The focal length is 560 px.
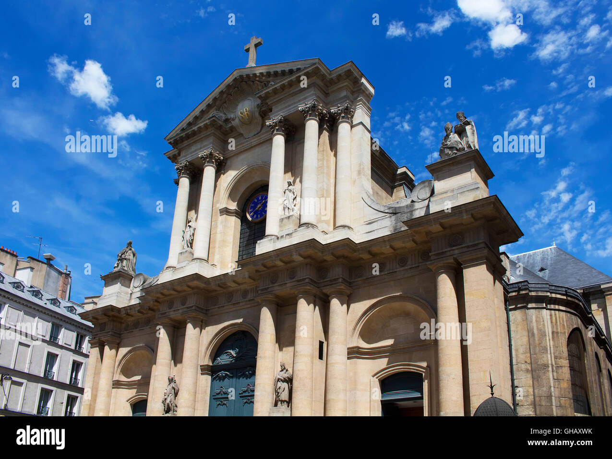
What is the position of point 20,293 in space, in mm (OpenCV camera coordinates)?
(-20684, 4647, 40563)

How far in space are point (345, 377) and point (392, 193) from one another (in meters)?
11.2

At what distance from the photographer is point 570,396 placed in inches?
806

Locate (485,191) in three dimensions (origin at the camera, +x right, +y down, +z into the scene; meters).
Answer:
(5.80, -1.24, 18.17)

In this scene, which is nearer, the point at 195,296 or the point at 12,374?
the point at 195,296

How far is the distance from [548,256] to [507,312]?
17971 millimetres

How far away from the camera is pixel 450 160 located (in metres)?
18.5

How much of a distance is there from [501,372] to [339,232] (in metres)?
7.30

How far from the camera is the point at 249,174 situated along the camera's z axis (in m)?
26.1

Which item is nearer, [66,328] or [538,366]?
[538,366]

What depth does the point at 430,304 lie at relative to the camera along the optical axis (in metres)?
18.0

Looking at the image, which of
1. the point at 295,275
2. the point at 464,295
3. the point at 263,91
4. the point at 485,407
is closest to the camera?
the point at 485,407

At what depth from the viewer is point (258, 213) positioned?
83.6 ft

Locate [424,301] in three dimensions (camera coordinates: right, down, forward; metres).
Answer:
(3.82, 2.33, 18.06)

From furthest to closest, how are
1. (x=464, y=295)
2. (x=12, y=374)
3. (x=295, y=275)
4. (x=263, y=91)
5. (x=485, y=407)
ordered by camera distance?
(x=12, y=374), (x=263, y=91), (x=295, y=275), (x=464, y=295), (x=485, y=407)

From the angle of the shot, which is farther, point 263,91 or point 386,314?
point 263,91

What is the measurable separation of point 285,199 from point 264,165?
135 inches

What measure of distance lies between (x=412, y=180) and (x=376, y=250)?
29.0ft

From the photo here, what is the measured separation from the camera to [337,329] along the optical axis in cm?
1899

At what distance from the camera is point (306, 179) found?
21.7 metres

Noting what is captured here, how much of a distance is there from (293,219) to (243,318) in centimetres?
448

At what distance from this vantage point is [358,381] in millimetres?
18787

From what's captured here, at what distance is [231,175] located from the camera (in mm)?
26458
